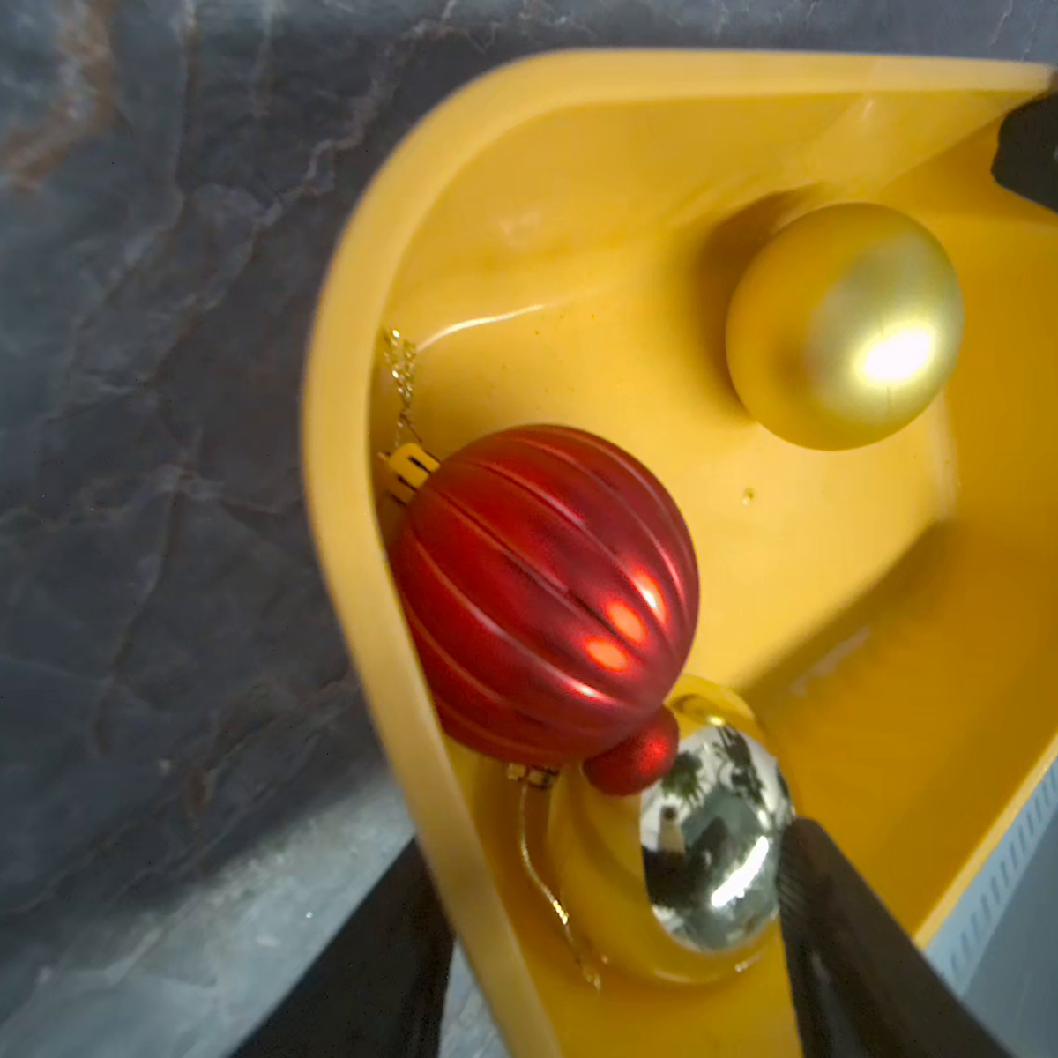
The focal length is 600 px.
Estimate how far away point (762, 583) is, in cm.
18.2
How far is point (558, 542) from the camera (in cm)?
8.6
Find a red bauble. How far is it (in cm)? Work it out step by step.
Pixel: (542, 545)
Endpoints: (500, 431), (604, 750)
Size in the image = sqrt((604 - 500)^2 + (750 - 431)^2) = 336 px
Real size: about 5.0 cm
Distance from the camera = focal length * real size / size in the image = 600 * 5.0 / 336 = 8.9 cm
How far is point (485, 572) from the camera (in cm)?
8.3
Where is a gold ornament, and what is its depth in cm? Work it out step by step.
Pixel: (848, 299)
Endpoints: (758, 253), (931, 401)
Size in the image = sqrt((931 - 758)^2 + (401 - 253)^2) = 228 px
Real size: about 5.5 cm
Distance from the camera = focal length * real size / size in the image = 600 * 5.5 / 228 = 14.5 cm
